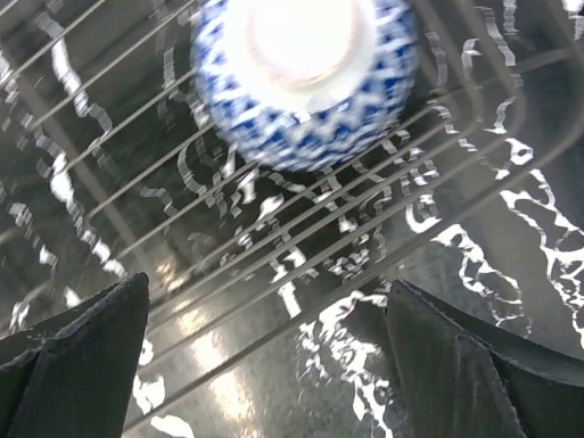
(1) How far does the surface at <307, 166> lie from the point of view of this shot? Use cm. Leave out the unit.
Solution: 22.6
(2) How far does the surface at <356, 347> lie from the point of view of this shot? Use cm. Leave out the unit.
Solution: 28.7
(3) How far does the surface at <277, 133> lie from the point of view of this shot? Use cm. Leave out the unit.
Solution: 20.7
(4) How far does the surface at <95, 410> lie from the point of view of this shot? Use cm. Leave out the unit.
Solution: 10.2
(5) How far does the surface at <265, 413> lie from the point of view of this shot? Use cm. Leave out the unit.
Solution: 29.6
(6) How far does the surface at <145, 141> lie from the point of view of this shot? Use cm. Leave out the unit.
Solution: 27.5
